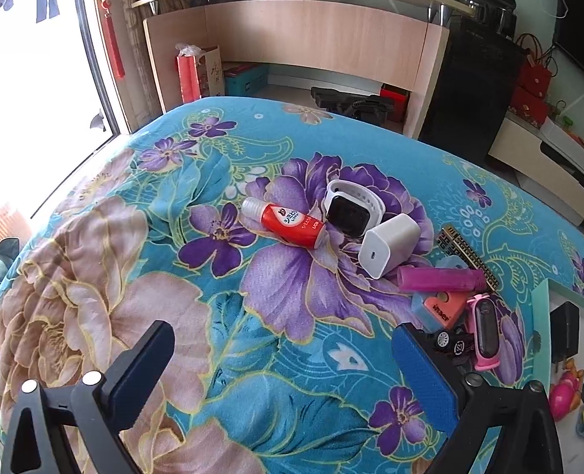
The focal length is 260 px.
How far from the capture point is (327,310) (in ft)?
0.61

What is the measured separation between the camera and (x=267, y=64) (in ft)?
4.55

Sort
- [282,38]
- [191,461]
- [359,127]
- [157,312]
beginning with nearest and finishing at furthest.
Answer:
1. [191,461]
2. [157,312]
3. [359,127]
4. [282,38]

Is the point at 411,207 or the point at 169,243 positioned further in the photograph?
the point at 411,207

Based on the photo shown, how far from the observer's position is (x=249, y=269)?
20.6cm

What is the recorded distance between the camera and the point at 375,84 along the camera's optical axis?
1257 mm

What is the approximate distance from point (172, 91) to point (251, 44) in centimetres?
51.1

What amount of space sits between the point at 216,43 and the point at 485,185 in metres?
1.58

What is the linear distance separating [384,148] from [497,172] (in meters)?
1.29

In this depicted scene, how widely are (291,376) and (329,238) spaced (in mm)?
122

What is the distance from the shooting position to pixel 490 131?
34.80 inches

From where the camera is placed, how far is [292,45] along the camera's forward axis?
3.657 ft

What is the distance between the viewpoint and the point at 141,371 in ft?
0.24

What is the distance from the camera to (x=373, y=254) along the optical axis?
199 millimetres

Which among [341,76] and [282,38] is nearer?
[282,38]

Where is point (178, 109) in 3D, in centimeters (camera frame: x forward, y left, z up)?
(38.2, 19.3, 22.3)

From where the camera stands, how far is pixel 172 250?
0.21 m

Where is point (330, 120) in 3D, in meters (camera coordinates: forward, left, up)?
(0.354, -0.057, 0.171)

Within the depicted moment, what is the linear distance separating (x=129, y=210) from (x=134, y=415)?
0.684 ft

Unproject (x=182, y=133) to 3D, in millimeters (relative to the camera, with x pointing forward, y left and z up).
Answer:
(322, 151, 146)

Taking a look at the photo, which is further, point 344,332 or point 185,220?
point 185,220

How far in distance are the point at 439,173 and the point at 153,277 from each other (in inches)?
13.25

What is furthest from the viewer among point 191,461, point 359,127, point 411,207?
point 359,127
